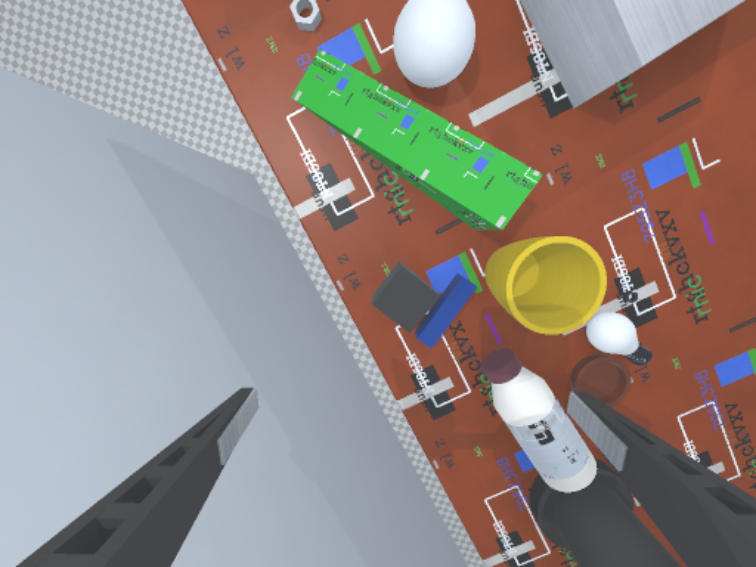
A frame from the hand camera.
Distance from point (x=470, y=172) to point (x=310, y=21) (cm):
16.7
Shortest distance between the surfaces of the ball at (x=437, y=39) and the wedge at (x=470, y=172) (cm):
1.2
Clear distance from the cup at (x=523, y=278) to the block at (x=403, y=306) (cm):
4.0
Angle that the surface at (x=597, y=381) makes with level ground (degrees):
0
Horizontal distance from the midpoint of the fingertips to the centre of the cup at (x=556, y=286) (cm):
10.8
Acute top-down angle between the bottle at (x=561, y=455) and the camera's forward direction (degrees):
35
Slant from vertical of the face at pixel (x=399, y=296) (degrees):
90
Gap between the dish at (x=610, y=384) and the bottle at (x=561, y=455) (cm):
2.2
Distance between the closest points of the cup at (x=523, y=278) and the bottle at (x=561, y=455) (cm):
3.3
